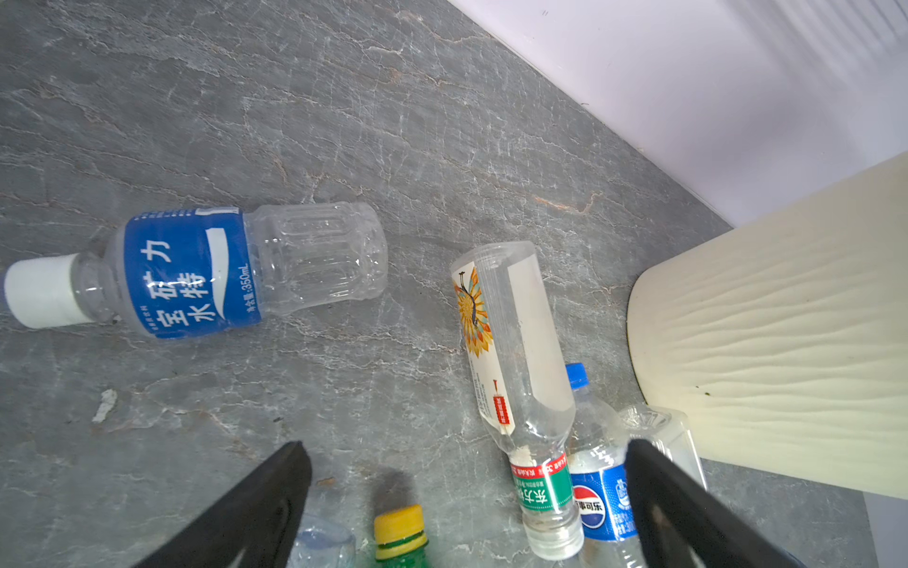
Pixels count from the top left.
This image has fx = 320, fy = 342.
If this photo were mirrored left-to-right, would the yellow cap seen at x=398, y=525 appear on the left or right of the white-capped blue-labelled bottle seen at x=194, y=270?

Left.

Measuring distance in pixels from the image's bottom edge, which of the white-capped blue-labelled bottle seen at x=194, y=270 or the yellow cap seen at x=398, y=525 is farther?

The white-capped blue-labelled bottle.

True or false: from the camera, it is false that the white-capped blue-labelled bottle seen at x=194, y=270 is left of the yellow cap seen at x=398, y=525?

False.

